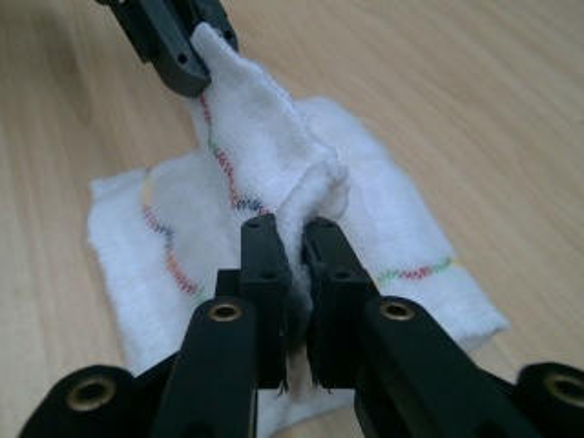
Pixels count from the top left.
The camera sees the cloth at x=145, y=265 at a depth of 170 millimeters.
The z-distance from the camera to the point at x=156, y=261 is 171 millimeters.
From the camera's viewpoint, the farther of the point at x=391, y=84 and the point at x=469, y=271 is the point at x=391, y=84.
